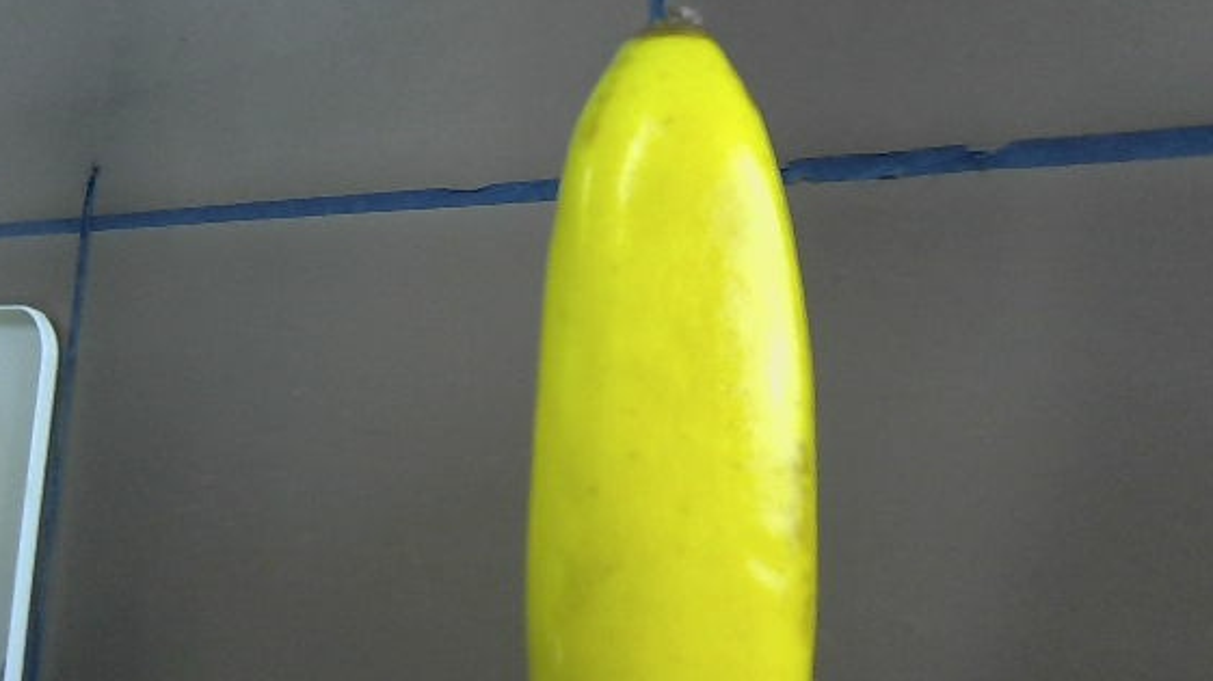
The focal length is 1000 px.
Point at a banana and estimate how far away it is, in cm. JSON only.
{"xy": [673, 548], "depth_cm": 11.6}
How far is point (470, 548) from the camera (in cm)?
44.6
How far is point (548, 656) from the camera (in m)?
0.123
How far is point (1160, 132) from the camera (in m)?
0.328
